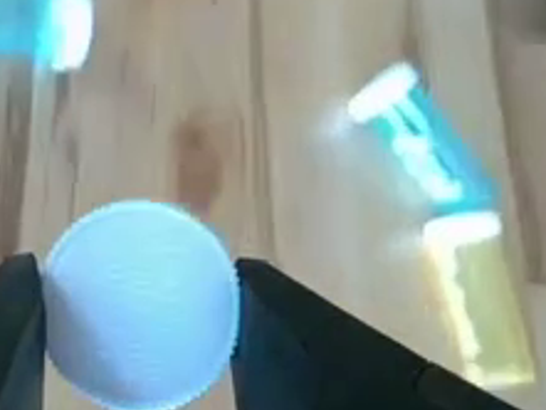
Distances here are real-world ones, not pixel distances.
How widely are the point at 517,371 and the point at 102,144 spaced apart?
7.03 inches

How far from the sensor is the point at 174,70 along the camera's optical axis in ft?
0.99

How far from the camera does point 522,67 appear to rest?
1.371 ft

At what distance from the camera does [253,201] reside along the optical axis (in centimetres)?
30.5

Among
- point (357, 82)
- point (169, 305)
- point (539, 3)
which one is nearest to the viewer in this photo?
point (169, 305)

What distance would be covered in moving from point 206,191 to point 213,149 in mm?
17

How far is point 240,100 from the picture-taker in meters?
0.32

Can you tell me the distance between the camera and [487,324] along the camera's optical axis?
0.34m

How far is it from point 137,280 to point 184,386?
14 millimetres

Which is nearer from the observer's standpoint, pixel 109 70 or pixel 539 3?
pixel 109 70

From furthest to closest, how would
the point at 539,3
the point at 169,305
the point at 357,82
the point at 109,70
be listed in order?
the point at 539,3, the point at 357,82, the point at 109,70, the point at 169,305

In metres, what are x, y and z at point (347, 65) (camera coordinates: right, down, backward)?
(0.029, -0.059, -0.353)

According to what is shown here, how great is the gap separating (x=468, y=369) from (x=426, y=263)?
4.3cm

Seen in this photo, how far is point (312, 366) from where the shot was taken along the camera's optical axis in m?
0.08

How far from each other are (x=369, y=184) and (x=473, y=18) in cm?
12.0

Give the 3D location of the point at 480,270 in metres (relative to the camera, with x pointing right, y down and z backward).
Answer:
(0.077, 0.025, -0.342)

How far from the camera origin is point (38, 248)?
25.1 centimetres

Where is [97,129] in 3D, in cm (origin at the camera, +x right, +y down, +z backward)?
(-6.2, -2.6, -27.6)

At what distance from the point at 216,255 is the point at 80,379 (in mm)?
23

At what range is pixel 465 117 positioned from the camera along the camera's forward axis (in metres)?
0.38

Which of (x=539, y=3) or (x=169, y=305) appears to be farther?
(x=539, y=3)

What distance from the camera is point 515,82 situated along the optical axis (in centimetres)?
41.1

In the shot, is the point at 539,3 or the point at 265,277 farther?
the point at 539,3
